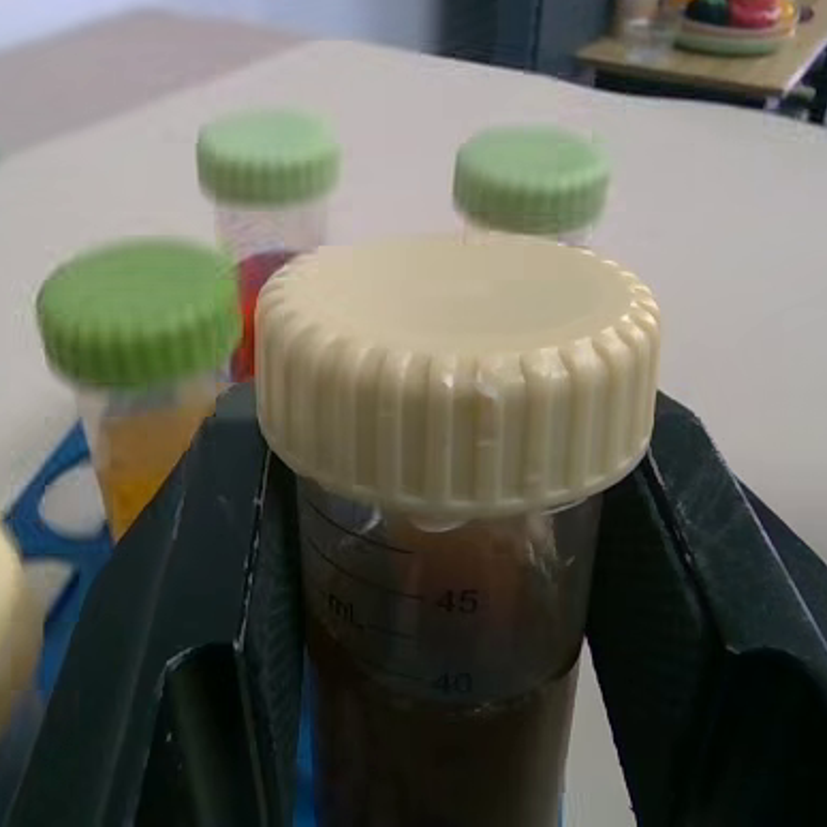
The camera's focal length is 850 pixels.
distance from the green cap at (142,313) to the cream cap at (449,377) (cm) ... 9
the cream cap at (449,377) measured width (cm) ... 3
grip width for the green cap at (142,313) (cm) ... 3
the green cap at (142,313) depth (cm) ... 14
